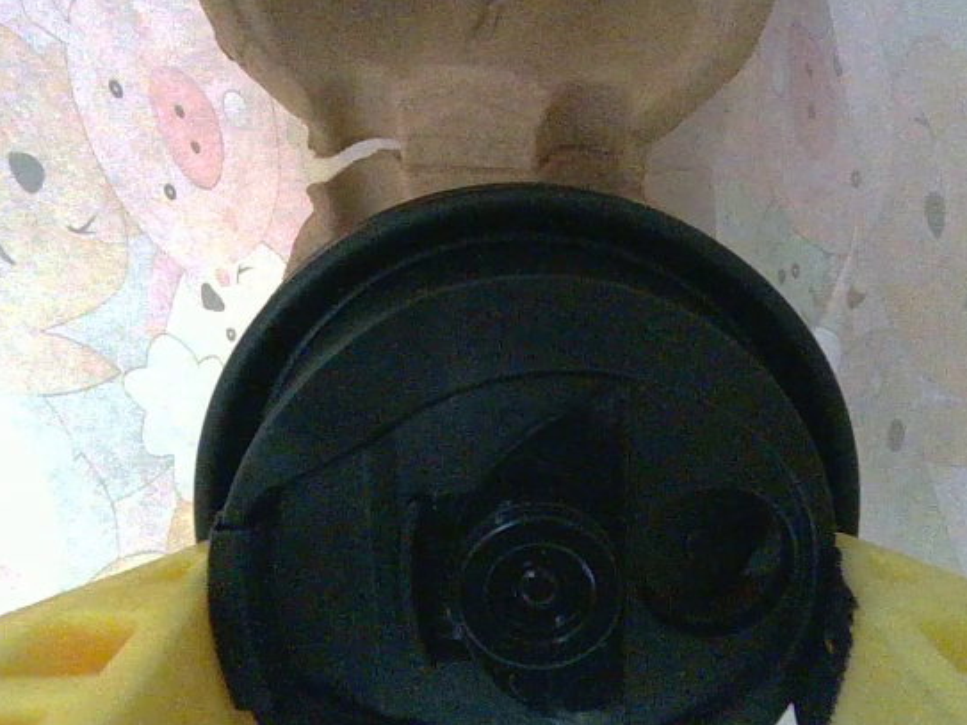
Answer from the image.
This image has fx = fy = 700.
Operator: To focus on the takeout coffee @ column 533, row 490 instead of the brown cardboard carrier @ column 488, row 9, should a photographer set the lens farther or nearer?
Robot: Nearer
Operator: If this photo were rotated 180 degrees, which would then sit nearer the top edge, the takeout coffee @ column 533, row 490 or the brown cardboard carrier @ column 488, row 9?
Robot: The takeout coffee
